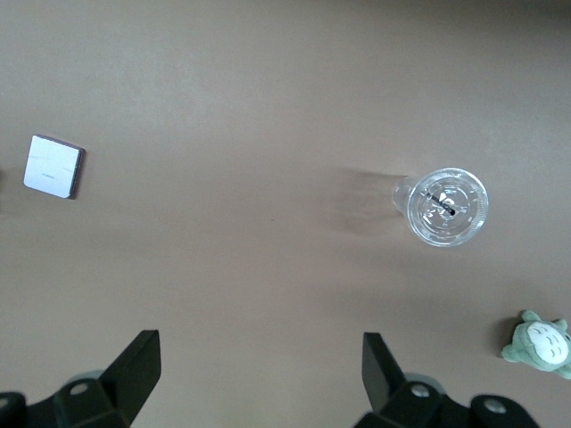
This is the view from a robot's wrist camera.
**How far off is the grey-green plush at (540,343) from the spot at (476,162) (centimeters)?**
30.2 cm

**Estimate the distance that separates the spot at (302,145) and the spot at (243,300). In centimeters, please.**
28.1 cm

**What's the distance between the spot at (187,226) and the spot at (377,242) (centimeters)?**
31.8 cm

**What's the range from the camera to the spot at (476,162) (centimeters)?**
55.0 cm

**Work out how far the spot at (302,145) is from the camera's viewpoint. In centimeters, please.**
55.1 cm

